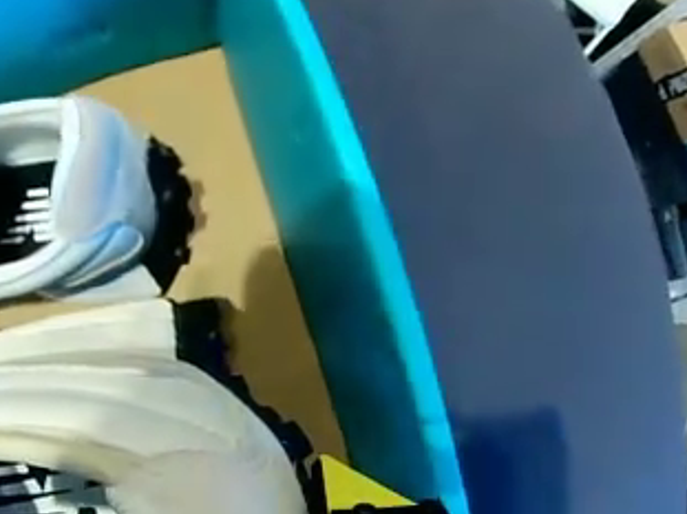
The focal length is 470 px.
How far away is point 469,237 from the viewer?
30.0 centimetres

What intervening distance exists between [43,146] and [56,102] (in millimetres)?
43

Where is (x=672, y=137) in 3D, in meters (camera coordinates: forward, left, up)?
(0.982, -0.882, 0.328)

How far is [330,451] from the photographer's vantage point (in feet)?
0.837

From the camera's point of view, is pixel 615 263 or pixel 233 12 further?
pixel 615 263

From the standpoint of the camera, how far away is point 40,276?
0.153 m

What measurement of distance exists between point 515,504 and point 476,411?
3.30 inches

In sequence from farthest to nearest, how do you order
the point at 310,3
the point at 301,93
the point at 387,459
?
1. the point at 310,3
2. the point at 387,459
3. the point at 301,93

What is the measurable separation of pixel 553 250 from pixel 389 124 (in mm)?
147

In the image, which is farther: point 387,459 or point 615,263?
point 615,263

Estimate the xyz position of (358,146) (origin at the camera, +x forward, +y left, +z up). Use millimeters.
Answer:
(138, -5, 33)

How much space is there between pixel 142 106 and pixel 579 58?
1.198ft

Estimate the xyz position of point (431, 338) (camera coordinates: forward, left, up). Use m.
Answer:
(0.284, -0.056, -0.050)

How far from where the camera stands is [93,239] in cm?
15.4

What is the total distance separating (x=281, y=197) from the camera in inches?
9.04

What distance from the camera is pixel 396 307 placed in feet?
0.442

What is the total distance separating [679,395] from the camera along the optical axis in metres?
0.338

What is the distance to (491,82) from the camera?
12.80 inches

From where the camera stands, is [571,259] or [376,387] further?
[571,259]

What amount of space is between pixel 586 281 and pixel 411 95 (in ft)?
0.614

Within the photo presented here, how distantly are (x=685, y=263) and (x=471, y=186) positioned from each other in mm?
1198

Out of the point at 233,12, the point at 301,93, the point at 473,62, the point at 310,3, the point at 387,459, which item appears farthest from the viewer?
the point at 473,62

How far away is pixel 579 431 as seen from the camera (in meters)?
0.303
